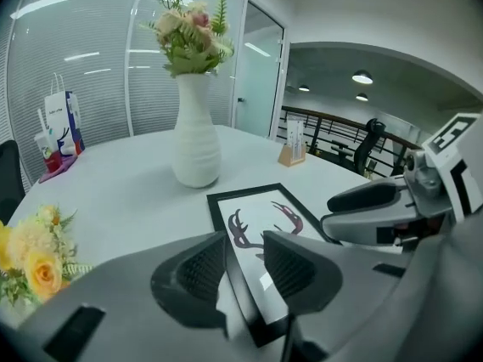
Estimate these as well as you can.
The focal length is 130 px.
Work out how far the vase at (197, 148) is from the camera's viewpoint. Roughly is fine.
20 cm from the camera.
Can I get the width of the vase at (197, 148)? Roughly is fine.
I'd estimate 7 cm.
